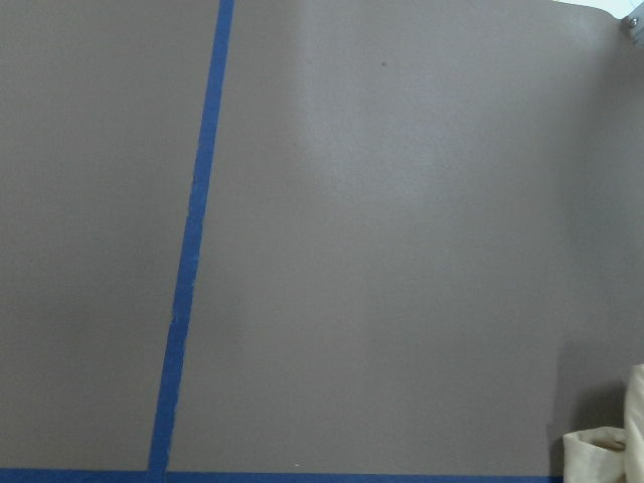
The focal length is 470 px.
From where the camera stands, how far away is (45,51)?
11.20 inches

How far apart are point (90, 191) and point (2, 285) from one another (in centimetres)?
6.6

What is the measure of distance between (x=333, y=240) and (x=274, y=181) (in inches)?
2.10

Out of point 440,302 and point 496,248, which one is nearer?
point 440,302

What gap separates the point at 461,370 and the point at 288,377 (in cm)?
10.8

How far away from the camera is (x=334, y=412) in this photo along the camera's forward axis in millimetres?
261

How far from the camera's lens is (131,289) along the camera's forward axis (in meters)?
0.254

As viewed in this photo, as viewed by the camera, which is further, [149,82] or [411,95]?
[411,95]

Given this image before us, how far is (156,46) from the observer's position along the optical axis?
1.002 ft

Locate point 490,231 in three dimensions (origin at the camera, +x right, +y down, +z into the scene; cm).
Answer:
(11.7, -0.9, 32.7)

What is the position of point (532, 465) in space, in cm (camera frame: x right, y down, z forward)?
(12.6, 13.3, 28.0)

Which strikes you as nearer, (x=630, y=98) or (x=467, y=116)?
(x=467, y=116)

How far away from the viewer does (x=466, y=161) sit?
34.2 cm

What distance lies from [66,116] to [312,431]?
0.230m

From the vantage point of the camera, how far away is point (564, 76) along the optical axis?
39.8cm

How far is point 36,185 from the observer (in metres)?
0.258

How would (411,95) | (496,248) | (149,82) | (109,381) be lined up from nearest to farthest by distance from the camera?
1. (109,381)
2. (149,82)
3. (496,248)
4. (411,95)

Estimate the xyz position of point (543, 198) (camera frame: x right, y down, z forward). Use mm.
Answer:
(165, -34, 350)

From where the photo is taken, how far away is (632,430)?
0.286 meters

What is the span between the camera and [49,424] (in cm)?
22.5

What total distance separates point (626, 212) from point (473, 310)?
16.9cm

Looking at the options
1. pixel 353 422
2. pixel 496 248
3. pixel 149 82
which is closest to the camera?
pixel 353 422

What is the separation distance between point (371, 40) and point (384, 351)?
231 millimetres
